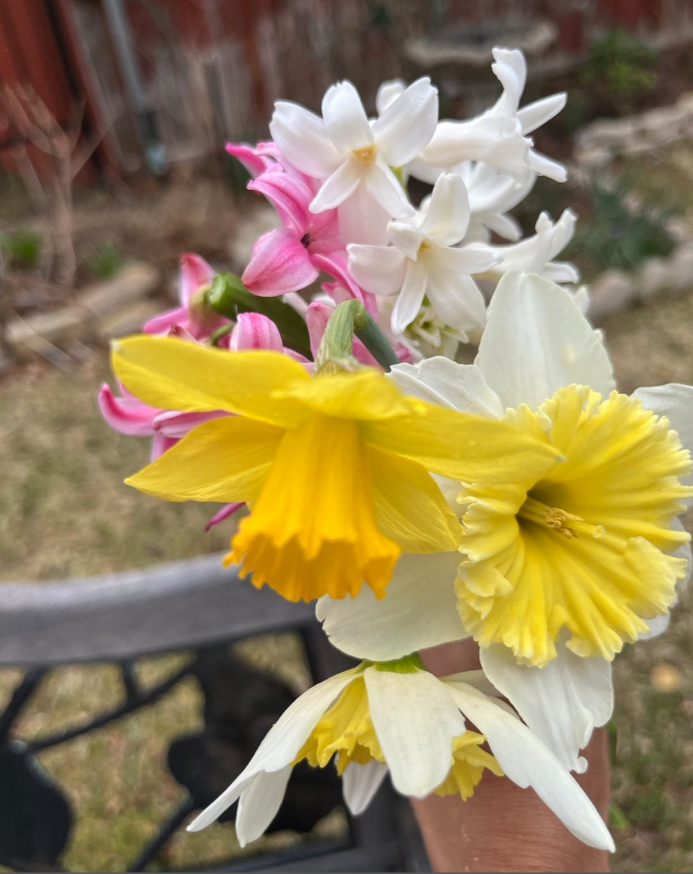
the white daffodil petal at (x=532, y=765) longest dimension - 46 mm
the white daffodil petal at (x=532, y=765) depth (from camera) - 220 mm
